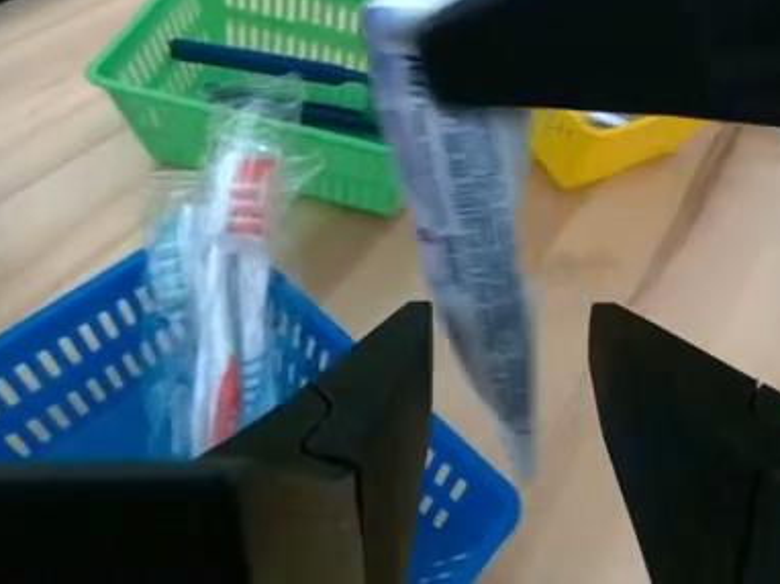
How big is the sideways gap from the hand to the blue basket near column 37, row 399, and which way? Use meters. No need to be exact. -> left by 0.15
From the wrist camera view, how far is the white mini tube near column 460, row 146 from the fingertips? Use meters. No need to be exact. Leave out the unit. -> 0.03
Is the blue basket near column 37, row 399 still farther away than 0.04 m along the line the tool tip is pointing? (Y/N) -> Y
